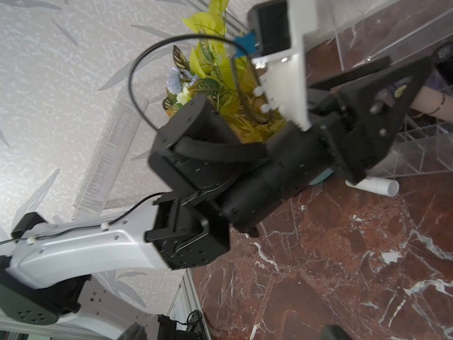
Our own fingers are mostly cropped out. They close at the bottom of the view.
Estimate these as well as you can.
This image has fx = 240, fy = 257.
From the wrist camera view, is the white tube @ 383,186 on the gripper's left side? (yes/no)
no
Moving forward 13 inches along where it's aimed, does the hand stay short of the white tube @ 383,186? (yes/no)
no
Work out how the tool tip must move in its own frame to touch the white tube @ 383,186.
7.1 inches to the right / 1.1 inches down / 7.9 inches forward
